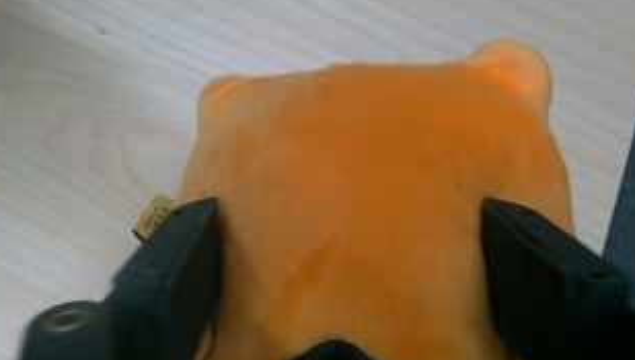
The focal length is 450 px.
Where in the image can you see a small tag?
(153, 219)

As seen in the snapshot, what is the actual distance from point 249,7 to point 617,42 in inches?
7.60

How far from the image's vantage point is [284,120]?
0.098m

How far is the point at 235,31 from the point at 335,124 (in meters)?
0.140

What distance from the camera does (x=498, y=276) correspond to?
0.278 ft

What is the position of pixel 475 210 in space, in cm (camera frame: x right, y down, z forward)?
(3.3, 0.7, 9.4)

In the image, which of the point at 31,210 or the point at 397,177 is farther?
the point at 31,210

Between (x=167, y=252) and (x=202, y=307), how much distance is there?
1.2 centimetres

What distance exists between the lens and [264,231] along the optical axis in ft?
0.287

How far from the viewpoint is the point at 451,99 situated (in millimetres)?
105

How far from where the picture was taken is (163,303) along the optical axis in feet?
0.207

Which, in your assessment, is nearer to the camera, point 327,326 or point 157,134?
point 327,326

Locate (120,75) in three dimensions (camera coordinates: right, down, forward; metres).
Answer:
(-0.089, -0.047, 0.202)

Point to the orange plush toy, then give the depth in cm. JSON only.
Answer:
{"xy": [379, 223], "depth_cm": 8.5}

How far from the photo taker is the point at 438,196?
0.091 m

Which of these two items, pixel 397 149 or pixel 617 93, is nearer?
pixel 397 149

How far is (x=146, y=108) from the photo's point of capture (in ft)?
0.653

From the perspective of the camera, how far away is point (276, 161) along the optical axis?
93 mm

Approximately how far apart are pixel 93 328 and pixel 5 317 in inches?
5.61
